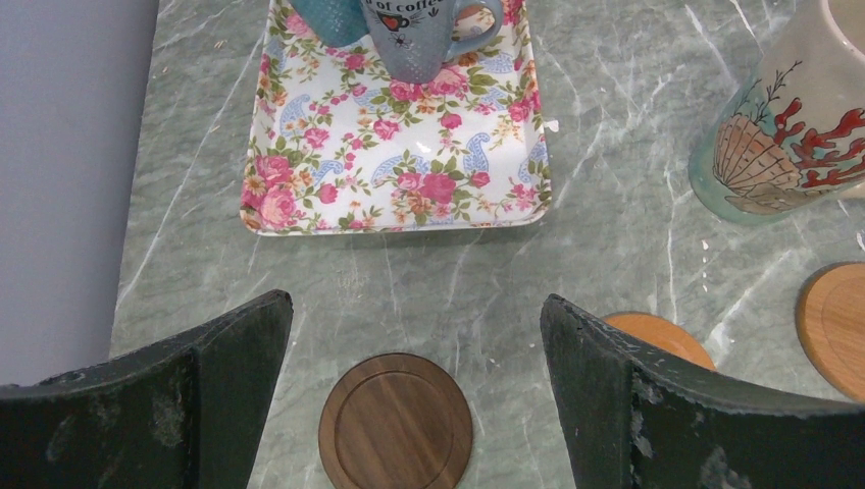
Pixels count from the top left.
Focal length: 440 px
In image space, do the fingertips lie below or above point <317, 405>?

above

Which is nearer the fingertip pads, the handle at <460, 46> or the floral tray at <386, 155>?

floral tray

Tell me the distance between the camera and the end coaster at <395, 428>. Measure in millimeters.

257

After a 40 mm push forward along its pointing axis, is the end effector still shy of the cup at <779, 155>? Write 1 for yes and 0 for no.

1

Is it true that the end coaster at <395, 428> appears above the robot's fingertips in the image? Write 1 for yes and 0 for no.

0

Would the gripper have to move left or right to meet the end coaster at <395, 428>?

left

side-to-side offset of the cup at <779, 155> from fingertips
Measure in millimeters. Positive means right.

190

